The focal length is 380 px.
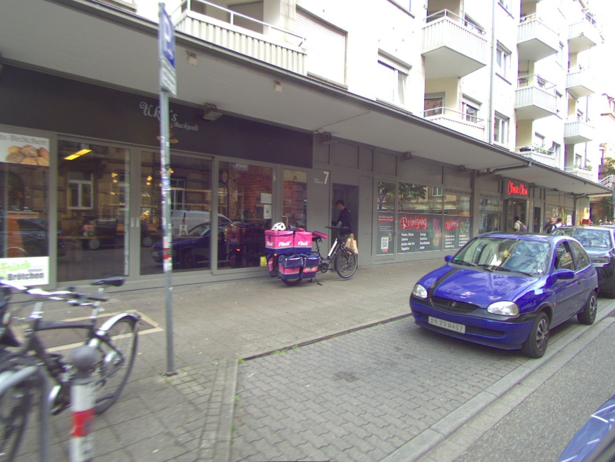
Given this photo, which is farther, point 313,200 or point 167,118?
point 313,200

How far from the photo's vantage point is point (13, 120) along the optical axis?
5.24m

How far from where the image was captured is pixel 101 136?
600 centimetres

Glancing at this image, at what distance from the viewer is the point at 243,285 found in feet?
25.0

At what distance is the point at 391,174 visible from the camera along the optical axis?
1151cm

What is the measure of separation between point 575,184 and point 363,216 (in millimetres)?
18119

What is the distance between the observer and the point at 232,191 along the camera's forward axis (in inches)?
475

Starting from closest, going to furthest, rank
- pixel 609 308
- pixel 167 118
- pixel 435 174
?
pixel 167 118, pixel 609 308, pixel 435 174

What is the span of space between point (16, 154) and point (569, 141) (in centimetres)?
2824

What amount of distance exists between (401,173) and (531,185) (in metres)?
12.0

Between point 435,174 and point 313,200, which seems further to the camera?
point 435,174

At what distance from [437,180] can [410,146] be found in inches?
103

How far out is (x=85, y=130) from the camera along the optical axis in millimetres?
5872

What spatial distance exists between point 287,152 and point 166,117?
541 centimetres

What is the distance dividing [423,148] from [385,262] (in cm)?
359

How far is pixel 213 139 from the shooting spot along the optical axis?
24.3 feet

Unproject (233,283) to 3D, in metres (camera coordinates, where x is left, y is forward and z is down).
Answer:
(1.50, 7.75, 1.04)

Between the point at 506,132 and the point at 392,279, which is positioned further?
the point at 506,132

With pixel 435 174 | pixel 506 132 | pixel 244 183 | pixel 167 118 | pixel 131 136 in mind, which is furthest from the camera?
pixel 506 132

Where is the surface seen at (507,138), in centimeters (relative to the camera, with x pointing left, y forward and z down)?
(-870, 1684, -387)

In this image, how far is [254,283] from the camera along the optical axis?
310 inches

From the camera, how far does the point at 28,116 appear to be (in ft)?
17.5

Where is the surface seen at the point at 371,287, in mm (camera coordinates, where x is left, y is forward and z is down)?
(-1329, 7994, 1123)
